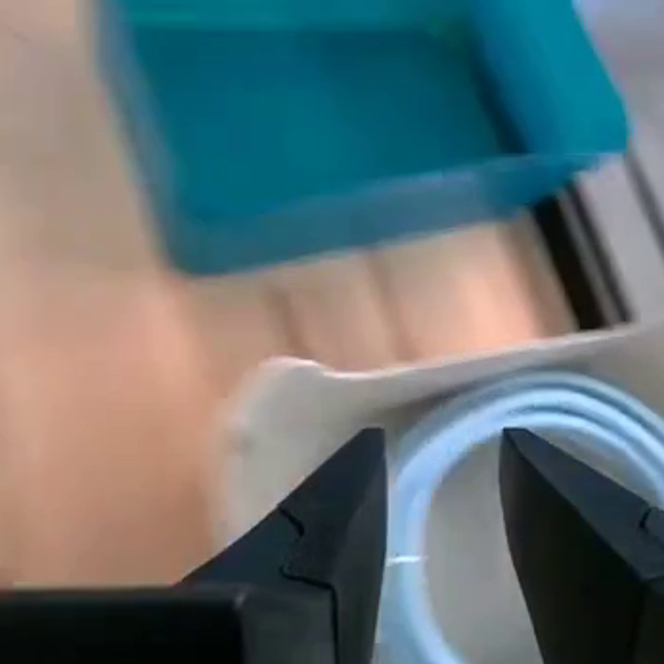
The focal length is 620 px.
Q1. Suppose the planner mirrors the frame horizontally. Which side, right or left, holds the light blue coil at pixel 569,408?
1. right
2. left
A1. 2

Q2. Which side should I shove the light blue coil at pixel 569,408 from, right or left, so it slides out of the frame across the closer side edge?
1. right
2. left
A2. 2

